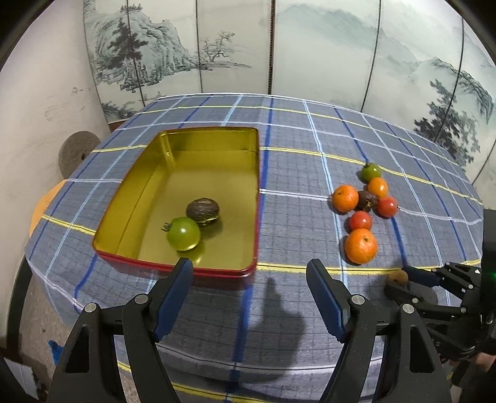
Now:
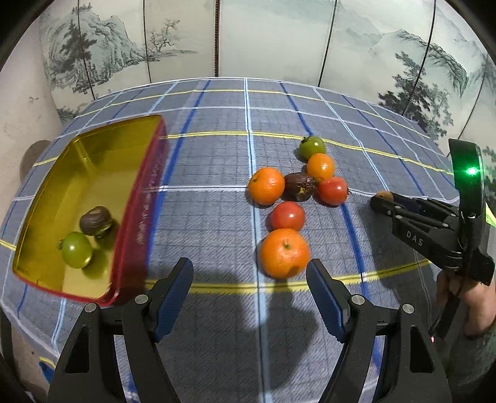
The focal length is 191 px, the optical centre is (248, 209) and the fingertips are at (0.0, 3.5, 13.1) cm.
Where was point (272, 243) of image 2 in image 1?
[355, 237]
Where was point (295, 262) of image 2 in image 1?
[370, 250]
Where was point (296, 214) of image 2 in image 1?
[367, 220]
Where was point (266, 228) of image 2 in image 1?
[345, 229]
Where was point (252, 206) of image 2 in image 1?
[333, 212]
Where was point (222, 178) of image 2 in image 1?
[309, 189]
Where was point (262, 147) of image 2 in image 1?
[333, 167]
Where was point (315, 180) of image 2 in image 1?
[377, 197]
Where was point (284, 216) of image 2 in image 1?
[360, 221]
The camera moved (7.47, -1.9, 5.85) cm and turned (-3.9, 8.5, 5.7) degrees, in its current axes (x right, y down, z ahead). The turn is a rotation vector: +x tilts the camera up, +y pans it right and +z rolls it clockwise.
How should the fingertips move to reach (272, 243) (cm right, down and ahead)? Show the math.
Match in image 1: (355, 237)
Lens distortion: too large to triangulate
Estimated depth: about 14.2 cm
Right of the camera = (x - centre x) * depth / focal length = (272 - 248) * 14.2 / 191 = 1.8 cm
Down from the camera = (y - centre y) * depth / focal length = (243 - 209) * 14.2 / 191 = 2.5 cm
Offset = (right, down, depth) - fingertips = (1.8, 2.5, 14.2) - (0.0, 3.5, 13.1) = (1.8, -1.0, 1.1) cm
Between the fingers? maybe
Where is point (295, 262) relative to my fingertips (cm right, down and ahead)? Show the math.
Match in image 1: (370, 250)
Lens distortion: too large to triangulate
Estimated depth: about 13.6 cm
Right of the camera: about 3.5 cm
Down from the camera: about 3.9 cm
Offset = (right, down, depth) - fingertips = (3.5, 3.9, 13.6) - (0.0, 3.5, 13.1) = (3.5, 0.4, 0.5) cm
Between the fingers? maybe
